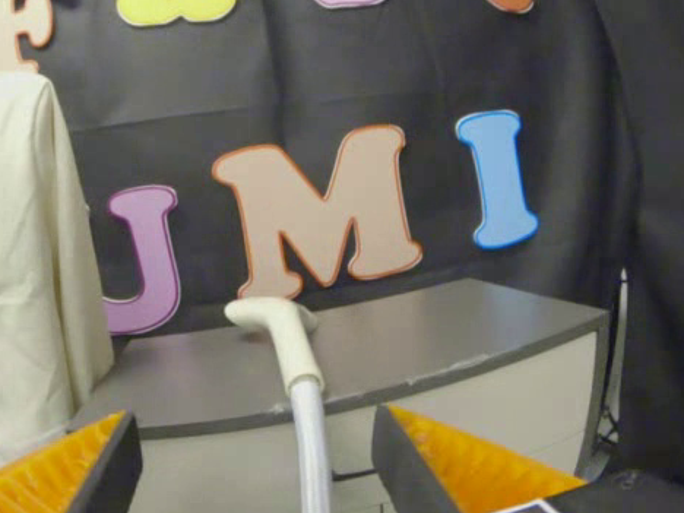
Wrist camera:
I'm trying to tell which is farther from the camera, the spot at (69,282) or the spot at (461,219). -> The spot at (461,219), by depth.
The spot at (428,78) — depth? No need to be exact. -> 82 centimetres from the camera.
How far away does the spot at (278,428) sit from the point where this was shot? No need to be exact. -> Estimated at 34 centimetres.
